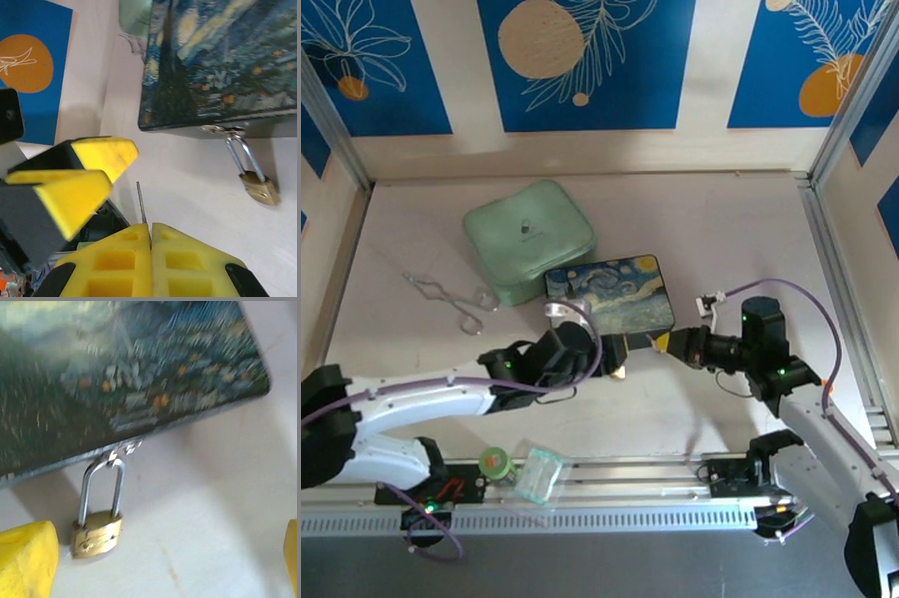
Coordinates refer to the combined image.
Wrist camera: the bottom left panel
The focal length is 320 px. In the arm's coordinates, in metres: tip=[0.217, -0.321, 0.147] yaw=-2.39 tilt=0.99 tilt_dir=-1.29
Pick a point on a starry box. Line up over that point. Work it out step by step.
Starry box: at (67, 344)
Spot straight below the gripper: (105, 537)
Offset right in the picture ≈ -0.025 m
Offset up in the picture ≈ 0.081 m
Picture right, in the arm's axes = (cos(yaw), sin(yaw)) = (cos(-2.39), sin(-2.39)) = (-0.731, -0.683)
Picture up, in the arm's axes = (-sin(yaw), cos(yaw)) = (0.683, -0.731)
Move = offset right × picture right + offset up × picture up = -0.025 × (-0.731, -0.683) + 0.081 × (0.683, -0.731) = (0.074, -0.042) m
New position = tip + move = (0.217, -0.321) + (0.074, -0.042) = (0.291, -0.363) m
Length of the move = √(0.074² + (-0.042)²) = 0.085 m
Lined up already (within 0.02 m)? 0.085 ≥ 0.02, so no
